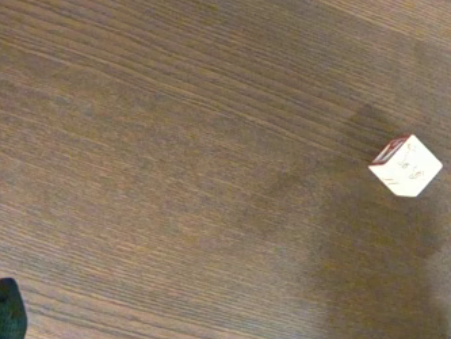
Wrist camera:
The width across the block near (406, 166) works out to 3.8 cm.
